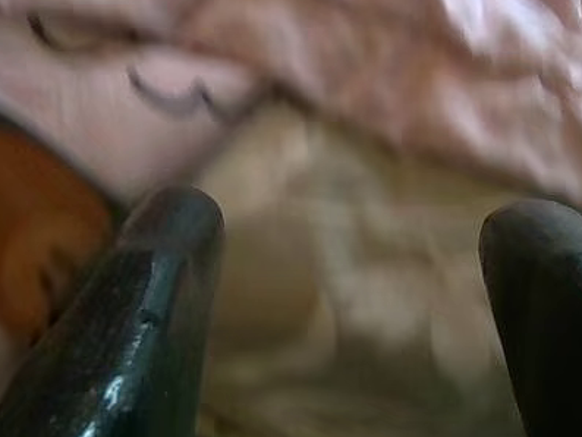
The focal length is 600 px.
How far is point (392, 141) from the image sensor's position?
0.868 ft

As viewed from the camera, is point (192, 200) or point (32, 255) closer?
point (192, 200)

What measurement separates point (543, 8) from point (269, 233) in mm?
178

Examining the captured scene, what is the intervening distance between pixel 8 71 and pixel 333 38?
5.41 inches

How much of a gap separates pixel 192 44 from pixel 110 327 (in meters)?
0.214

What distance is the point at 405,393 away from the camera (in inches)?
10.94

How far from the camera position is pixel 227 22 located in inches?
10.20

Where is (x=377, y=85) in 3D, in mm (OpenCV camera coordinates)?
(39, -61, 266)

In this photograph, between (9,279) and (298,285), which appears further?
(298,285)

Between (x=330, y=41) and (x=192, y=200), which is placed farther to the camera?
(x=330, y=41)

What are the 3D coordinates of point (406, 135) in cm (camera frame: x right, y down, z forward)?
(5.2, -3.7, 26.2)

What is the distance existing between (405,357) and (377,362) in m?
0.013

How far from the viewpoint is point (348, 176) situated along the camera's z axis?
263mm

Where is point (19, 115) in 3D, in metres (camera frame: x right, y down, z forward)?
(-0.103, -0.039, 0.224)

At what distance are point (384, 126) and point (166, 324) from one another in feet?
0.702

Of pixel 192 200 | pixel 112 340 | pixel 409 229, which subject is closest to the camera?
pixel 112 340

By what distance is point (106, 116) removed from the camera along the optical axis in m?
0.234

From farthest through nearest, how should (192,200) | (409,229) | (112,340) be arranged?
(409,229)
(192,200)
(112,340)

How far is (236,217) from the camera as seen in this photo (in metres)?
0.260

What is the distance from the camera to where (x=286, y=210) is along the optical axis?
0.855ft

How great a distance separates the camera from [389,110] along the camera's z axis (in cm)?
26.4

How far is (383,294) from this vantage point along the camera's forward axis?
0.843 ft

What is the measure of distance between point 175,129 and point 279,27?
0.068 m
